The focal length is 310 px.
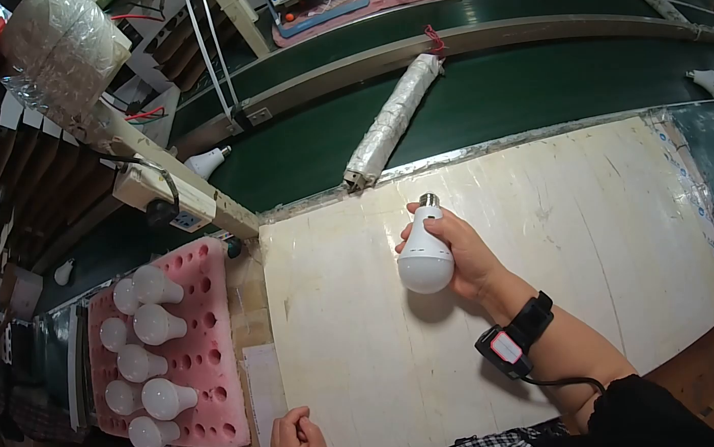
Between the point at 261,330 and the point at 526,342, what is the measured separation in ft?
1.24

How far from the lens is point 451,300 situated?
38.6 centimetres

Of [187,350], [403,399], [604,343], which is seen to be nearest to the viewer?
[604,343]

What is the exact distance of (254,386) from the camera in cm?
42.2

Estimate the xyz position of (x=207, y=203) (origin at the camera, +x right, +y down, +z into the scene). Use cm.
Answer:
(-18.7, -2.6, 35.8)

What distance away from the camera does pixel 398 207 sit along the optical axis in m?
0.46

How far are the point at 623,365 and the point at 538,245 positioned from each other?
0.663 feet

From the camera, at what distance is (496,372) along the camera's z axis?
33.5 centimetres

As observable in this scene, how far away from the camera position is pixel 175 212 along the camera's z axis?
0.28 m

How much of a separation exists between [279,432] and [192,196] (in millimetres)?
319

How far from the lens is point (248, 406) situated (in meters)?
0.41

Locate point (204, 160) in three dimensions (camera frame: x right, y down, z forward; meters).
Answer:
(-0.325, -0.136, 0.600)

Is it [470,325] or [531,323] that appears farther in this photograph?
[470,325]

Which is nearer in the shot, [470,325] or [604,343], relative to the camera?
[604,343]

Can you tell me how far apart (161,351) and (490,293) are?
0.55m

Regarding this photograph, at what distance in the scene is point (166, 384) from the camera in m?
0.36

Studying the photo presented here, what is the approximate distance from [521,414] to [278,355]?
35.4cm

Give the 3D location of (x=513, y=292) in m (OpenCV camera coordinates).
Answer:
(0.176, 0.076, 0.313)

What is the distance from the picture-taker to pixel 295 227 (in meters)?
0.50

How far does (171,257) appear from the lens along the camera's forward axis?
526 mm

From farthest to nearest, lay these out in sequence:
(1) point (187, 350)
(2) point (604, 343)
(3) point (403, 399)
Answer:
1. (1) point (187, 350)
2. (3) point (403, 399)
3. (2) point (604, 343)

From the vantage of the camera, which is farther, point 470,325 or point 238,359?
point 238,359

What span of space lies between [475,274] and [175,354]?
0.50 meters
